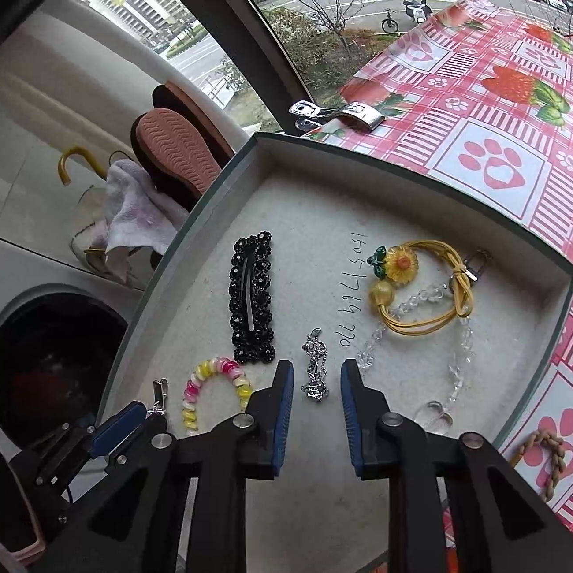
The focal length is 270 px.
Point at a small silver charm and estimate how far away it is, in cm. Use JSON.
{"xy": [316, 349], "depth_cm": 14.2}
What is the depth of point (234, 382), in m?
0.147
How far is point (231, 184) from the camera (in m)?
0.172
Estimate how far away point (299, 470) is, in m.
0.131
